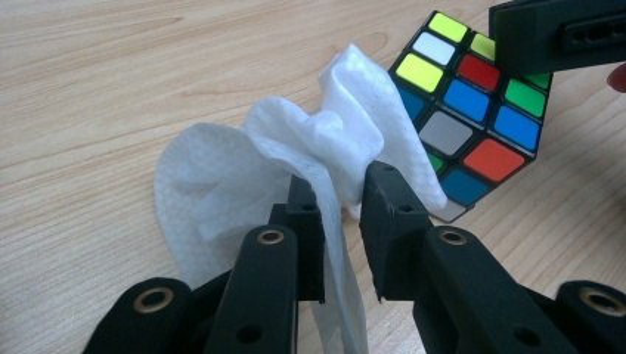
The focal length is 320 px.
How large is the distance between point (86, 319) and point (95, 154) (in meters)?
0.067

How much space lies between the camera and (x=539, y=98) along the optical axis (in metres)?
0.115

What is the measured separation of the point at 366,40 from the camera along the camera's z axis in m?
0.210

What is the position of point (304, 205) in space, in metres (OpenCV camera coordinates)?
(-0.002, 0.007, 0.077)

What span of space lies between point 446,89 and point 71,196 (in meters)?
0.146

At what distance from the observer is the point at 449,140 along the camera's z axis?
0.109 m

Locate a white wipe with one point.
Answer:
[244, 170]

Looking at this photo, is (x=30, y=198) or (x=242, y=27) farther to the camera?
(x=242, y=27)

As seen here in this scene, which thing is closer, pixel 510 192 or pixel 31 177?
pixel 31 177

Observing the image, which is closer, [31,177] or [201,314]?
[201,314]

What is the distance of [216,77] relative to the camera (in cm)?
17.0

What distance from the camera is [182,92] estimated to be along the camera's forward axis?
161 mm

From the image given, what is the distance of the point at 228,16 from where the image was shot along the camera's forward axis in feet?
0.648

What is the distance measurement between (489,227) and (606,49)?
3.23 inches

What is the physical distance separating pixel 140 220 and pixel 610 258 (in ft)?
0.706

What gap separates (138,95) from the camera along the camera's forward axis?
15.5cm

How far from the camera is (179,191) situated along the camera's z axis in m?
0.112

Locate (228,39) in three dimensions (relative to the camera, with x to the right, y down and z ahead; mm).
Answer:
(-50, -81, 187)
